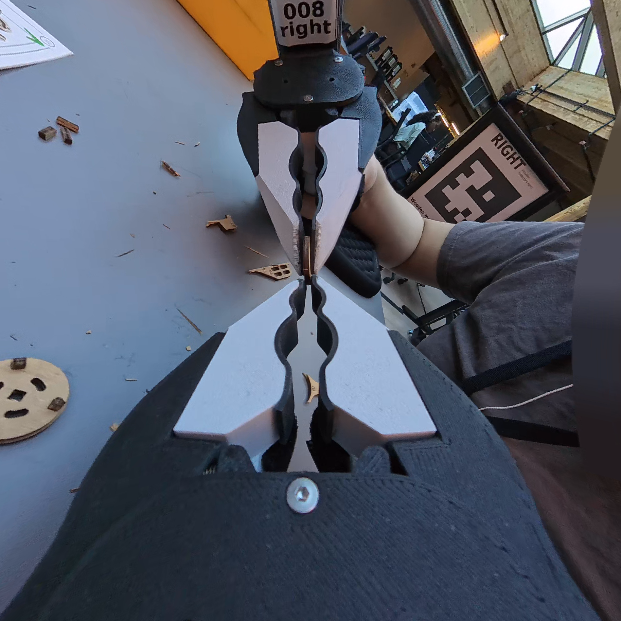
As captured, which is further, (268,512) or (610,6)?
(610,6)

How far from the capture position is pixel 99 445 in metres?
0.099

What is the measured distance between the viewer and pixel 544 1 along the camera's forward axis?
450.9cm

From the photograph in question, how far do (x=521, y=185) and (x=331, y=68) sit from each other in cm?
66.4

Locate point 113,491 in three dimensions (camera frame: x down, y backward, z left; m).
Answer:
(0.036, -0.055, 0.039)

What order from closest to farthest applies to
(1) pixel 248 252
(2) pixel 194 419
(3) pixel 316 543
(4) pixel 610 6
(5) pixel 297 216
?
(3) pixel 316 543, (2) pixel 194 419, (5) pixel 297 216, (1) pixel 248 252, (4) pixel 610 6

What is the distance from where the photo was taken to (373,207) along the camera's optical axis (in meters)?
0.344

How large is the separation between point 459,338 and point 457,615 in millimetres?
329

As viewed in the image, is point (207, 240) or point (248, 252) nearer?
point (207, 240)

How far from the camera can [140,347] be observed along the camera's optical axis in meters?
0.123

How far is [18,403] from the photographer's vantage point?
0.085 m

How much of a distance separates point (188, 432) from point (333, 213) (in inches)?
4.86

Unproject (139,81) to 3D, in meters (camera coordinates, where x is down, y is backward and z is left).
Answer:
(-0.178, -0.207, 0.131)

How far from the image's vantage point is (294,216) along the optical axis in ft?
0.477

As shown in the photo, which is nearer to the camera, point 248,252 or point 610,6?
point 248,252

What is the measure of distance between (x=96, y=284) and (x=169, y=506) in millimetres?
110

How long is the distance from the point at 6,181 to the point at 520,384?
0.384 meters

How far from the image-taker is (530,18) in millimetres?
4766

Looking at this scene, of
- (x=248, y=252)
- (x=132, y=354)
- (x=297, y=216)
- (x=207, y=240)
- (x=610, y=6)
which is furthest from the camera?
(x=610, y=6)

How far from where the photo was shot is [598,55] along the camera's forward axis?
438.8 centimetres

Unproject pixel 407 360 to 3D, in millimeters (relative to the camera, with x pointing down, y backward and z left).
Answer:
(15, -84, -30)

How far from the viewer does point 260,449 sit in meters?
0.074

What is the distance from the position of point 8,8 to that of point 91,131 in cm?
8.2
